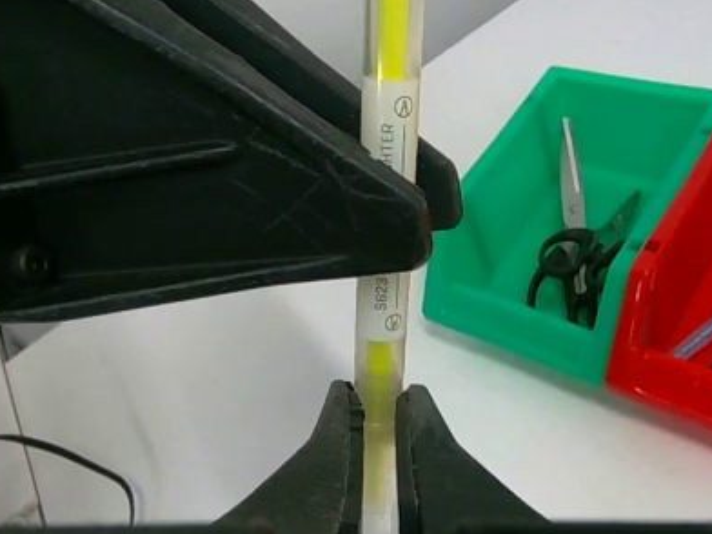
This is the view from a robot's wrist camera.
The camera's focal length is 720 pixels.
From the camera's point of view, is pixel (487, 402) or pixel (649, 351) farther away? pixel (487, 402)
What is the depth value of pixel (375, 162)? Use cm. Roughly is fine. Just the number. 12
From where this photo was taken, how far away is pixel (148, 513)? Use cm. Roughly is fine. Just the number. 44
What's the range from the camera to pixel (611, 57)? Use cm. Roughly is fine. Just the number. 57
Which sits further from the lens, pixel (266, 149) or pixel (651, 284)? pixel (651, 284)
